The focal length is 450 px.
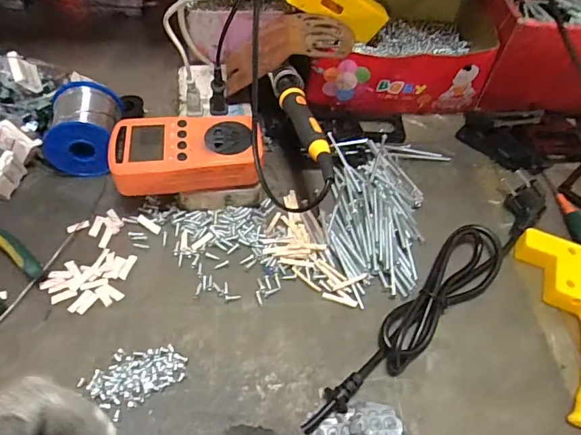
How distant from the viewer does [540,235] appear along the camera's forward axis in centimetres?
40.8

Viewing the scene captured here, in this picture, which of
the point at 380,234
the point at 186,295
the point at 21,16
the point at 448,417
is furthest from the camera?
the point at 21,16

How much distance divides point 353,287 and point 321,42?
24.8 centimetres

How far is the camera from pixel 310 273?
1.295 feet

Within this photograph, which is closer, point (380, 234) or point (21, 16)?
point (380, 234)

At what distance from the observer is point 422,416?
0.334 meters

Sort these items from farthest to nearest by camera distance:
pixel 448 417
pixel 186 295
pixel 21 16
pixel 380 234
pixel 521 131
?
pixel 21 16, pixel 521 131, pixel 380 234, pixel 186 295, pixel 448 417

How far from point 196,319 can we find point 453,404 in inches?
8.23

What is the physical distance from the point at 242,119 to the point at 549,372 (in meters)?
0.332

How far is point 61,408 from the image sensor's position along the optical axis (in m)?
0.190

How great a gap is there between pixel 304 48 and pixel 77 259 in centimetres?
28.4

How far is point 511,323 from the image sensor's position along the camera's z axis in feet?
1.269

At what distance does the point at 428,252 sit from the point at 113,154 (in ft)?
0.944

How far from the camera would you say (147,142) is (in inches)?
15.54

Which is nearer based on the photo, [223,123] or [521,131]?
[223,123]

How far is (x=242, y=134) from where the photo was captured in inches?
15.80

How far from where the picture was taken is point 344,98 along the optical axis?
1.652ft

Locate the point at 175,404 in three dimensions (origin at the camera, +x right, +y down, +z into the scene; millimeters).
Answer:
(-83, 135, 328)

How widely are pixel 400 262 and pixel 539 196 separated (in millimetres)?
154

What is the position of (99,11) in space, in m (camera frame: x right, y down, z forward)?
(-0.254, -0.275, 0.605)

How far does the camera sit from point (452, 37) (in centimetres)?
57.4

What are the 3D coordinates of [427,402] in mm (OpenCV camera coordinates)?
(102, 138, 340)
